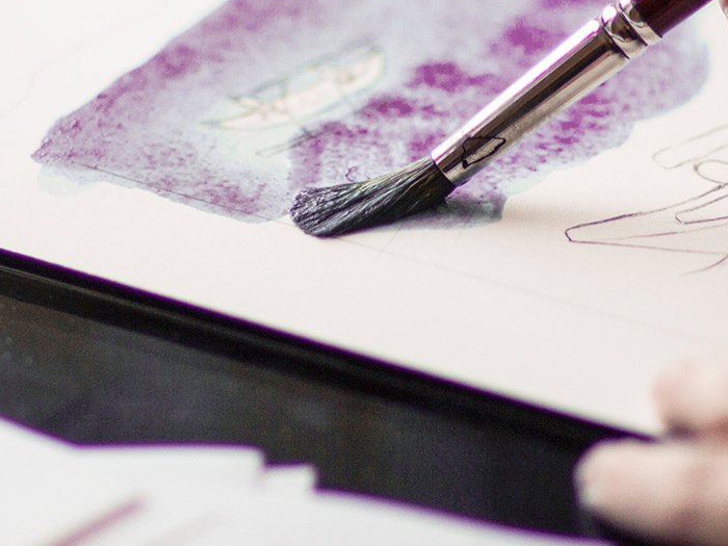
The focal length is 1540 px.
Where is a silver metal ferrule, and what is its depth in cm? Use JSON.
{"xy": [546, 89], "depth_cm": 27.5}
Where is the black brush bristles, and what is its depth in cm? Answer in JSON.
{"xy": [370, 200], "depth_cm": 28.0}
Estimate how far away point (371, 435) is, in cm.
24.7
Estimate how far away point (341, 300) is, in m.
0.264
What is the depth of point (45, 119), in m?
0.308
